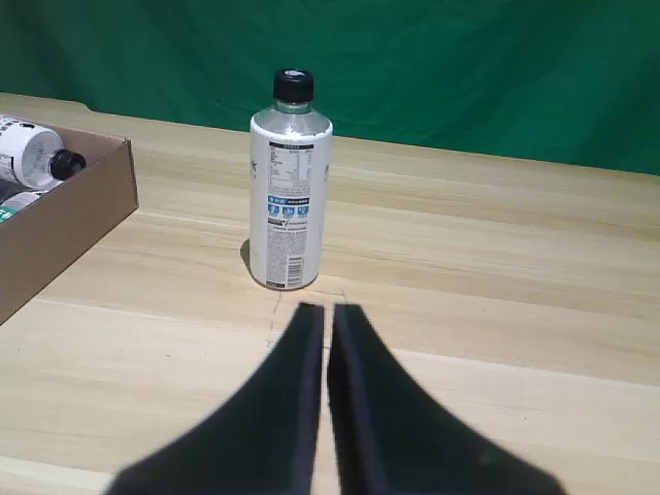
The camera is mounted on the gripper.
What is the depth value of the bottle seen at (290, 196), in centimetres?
40.1 centimetres
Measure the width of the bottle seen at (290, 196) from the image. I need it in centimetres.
6.1 centimetres
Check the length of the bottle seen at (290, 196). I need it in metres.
0.190 metres
